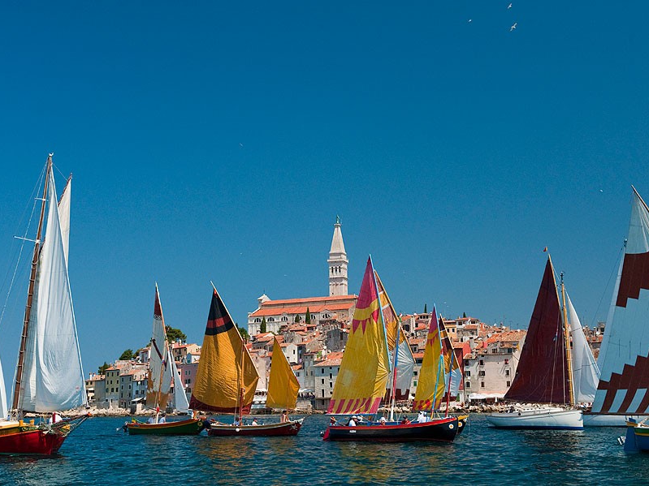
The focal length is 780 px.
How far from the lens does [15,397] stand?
3539 centimetres

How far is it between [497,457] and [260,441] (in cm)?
1519

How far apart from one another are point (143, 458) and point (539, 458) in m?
19.8

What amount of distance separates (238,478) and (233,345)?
1931cm

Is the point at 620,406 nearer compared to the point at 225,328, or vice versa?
the point at 620,406

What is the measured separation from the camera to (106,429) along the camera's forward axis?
7914cm

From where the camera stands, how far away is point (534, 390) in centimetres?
5427

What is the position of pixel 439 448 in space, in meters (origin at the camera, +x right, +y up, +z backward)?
(5.99, -10.76, -40.83)

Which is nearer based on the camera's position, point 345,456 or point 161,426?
point 345,456

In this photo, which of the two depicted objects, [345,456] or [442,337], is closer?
[345,456]

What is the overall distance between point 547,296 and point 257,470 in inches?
1094

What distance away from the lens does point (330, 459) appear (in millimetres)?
36690

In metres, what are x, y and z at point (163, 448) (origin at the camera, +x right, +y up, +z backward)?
(-9.46, -12.09, -45.74)

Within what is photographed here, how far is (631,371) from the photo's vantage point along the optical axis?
1207 inches

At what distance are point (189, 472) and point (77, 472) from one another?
4.81 m

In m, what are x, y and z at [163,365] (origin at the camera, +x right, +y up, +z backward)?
(-11.62, -8.86, -56.16)

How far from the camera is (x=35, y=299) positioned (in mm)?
35273

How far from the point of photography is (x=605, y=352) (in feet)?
103

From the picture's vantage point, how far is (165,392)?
56535 millimetres

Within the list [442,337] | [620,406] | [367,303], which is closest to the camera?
[620,406]

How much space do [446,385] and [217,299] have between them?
53.3 feet

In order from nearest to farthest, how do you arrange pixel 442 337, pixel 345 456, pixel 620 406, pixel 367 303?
pixel 620 406
pixel 345 456
pixel 367 303
pixel 442 337

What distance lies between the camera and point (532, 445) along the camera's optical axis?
43.5 metres
